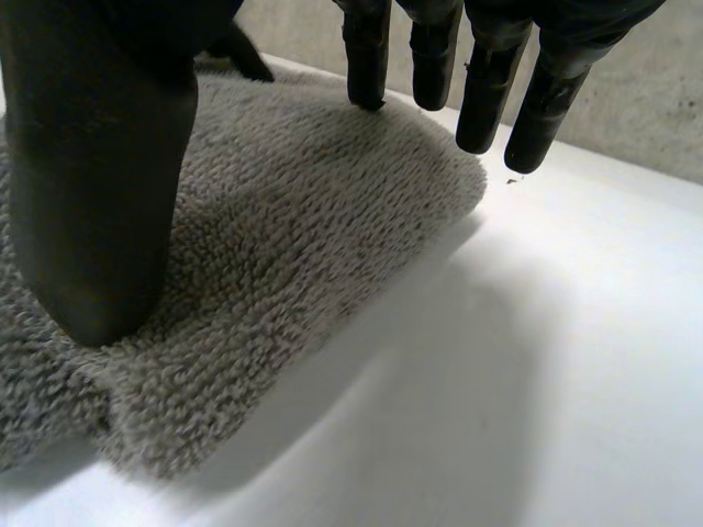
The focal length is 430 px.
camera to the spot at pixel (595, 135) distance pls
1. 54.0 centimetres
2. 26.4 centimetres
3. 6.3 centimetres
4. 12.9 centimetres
1.
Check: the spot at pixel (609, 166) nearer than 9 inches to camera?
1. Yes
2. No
2.
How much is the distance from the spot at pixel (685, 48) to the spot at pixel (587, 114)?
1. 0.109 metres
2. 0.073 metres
1.
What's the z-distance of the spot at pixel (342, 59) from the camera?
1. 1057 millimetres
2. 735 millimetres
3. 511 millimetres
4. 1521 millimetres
2.
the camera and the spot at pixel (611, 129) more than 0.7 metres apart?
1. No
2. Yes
1.
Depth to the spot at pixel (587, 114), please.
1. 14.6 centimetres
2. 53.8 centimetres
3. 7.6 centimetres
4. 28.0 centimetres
2.
